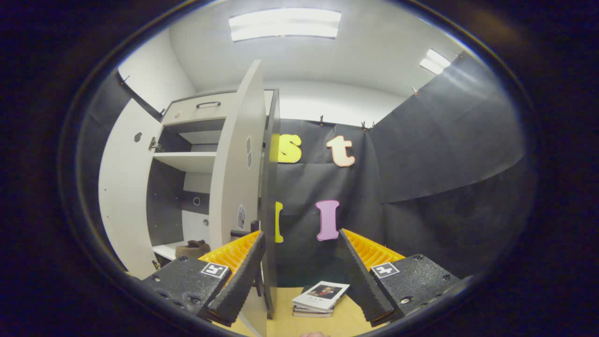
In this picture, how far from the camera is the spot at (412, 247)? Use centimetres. Roughly 58 centimetres from the viewpoint.
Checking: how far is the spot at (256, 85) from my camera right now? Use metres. It's 0.24 metres away.
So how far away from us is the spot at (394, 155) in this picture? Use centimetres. 85 centimetres or so.
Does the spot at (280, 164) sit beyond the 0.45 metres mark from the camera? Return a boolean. True
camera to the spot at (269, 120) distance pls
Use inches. Looks like 18 inches.
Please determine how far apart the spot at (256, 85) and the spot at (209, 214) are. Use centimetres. My estimate is 27 centimetres.
